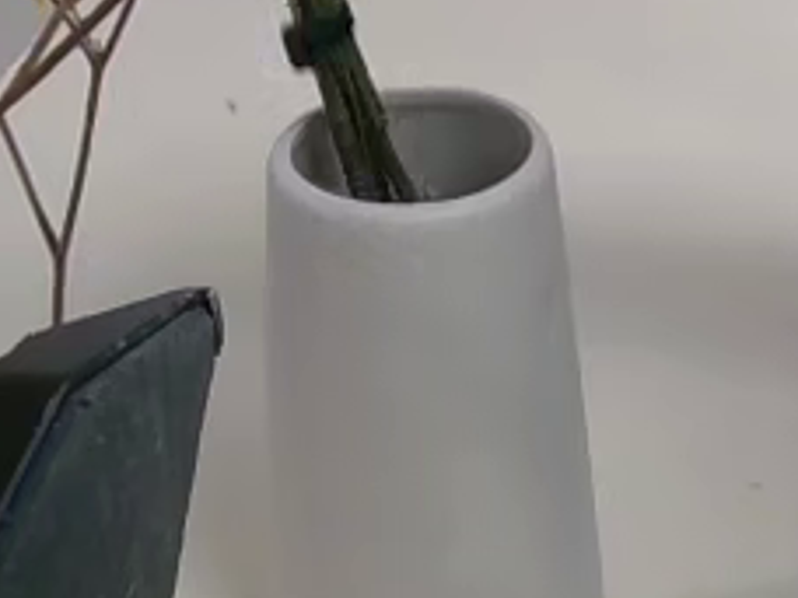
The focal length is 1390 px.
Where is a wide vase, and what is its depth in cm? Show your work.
Position in the image: (428, 424)
Opposite edges: (268, 423), (583, 418)
Apparent size = √((583 − 268)² + (423 − 418)²) = 315 px
True size ≈ 6.9 cm
Depth = focal length × true size ÷ apparent size = 1390 × 6.9 ÷ 315 = 30.4 cm
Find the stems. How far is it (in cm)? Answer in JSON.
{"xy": [334, 71], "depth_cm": 27.4}
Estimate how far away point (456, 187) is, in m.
0.303
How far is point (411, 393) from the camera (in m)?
0.282
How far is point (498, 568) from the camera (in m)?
0.305
